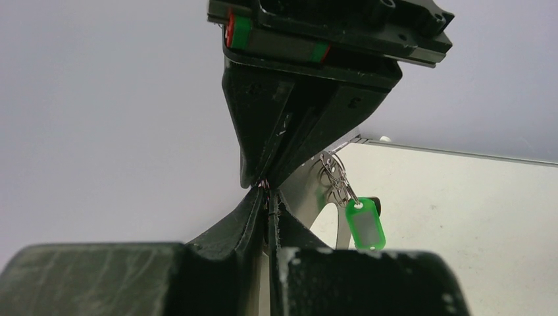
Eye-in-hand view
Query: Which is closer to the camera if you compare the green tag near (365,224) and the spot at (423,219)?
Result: The green tag near (365,224).
